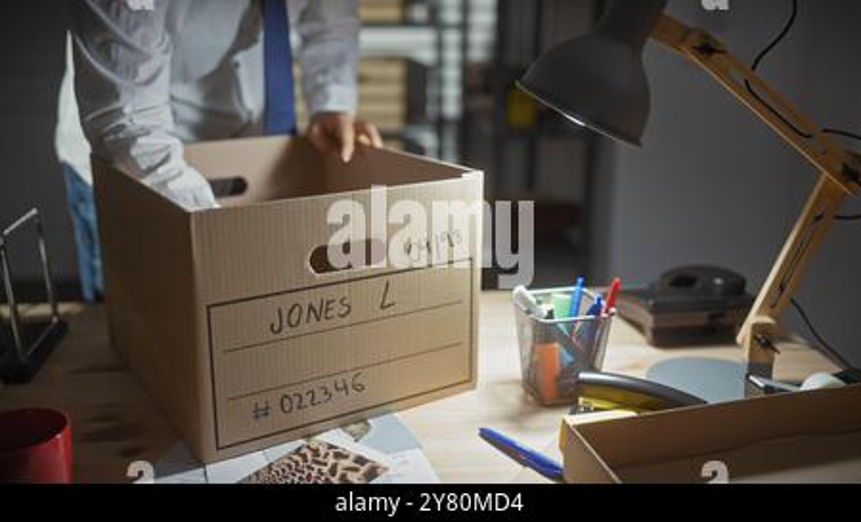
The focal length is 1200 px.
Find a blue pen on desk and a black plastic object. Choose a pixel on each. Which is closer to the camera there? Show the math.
Blue pen on desk: at (523, 454), depth: about 122.5 cm
Black plastic object: at (687, 306), depth: about 150.2 cm
Depths: 122.5 < 150.2
Answer: blue pen on desk
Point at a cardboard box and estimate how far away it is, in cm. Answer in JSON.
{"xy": [278, 295], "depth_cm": 122.9}
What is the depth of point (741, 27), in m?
1.889
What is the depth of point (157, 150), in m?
1.418
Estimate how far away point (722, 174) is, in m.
2.052
